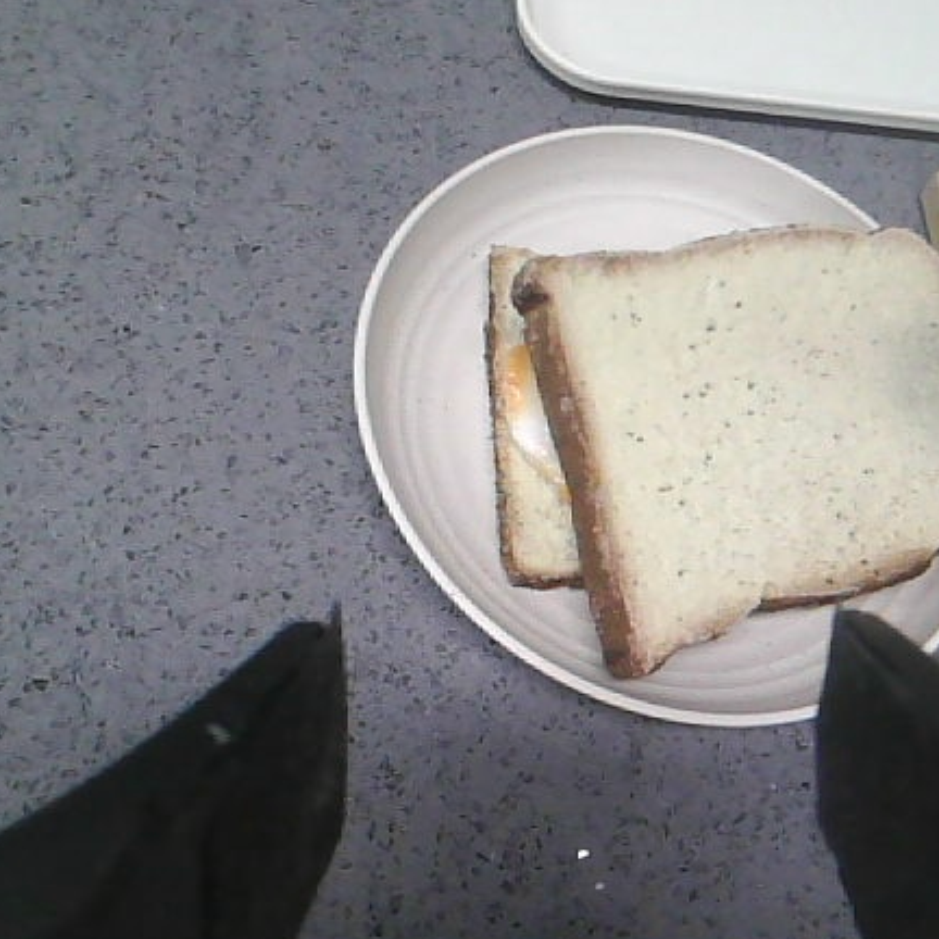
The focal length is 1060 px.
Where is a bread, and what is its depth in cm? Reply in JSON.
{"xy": [777, 429], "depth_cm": 29.7}
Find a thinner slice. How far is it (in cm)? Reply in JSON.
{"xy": [529, 509], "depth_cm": 29.8}
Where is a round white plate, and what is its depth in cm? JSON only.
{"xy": [427, 377], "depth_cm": 32.2}
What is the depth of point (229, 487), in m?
0.297
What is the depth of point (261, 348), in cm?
31.9
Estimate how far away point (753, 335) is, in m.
0.301
